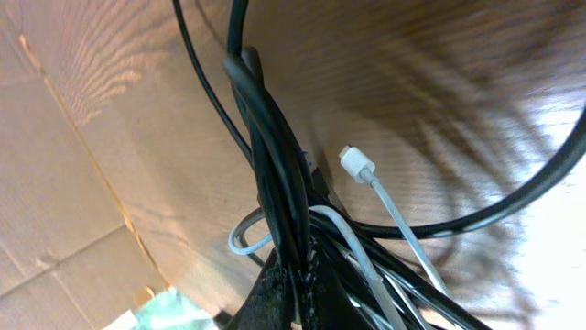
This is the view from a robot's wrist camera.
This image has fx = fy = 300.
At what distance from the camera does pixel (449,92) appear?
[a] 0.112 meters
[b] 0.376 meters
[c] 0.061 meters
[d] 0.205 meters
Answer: a
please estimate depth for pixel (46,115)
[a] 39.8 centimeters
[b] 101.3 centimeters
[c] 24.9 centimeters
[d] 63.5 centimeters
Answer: d
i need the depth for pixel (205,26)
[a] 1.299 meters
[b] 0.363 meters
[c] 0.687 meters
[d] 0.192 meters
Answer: d
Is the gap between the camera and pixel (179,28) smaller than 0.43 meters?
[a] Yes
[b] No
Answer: a
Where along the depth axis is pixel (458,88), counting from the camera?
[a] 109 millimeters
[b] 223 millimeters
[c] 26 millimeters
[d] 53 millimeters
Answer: a
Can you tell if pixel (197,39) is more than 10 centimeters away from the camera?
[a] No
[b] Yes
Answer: b
